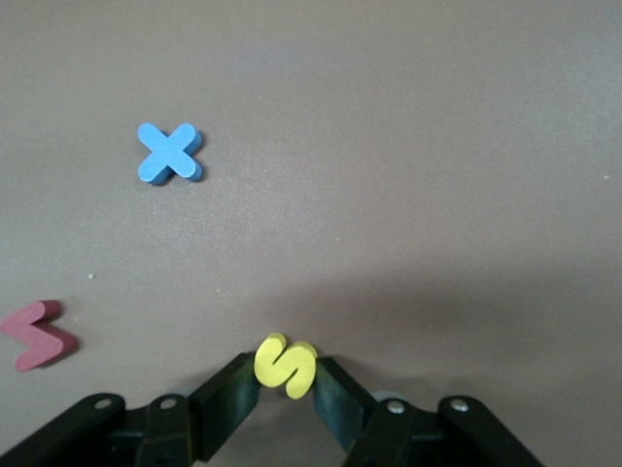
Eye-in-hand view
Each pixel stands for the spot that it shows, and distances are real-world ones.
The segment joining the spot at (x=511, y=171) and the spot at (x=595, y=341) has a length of 7 cm.
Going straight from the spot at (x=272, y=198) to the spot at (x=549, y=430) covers 14 cm.
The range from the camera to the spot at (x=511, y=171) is 15 cm.
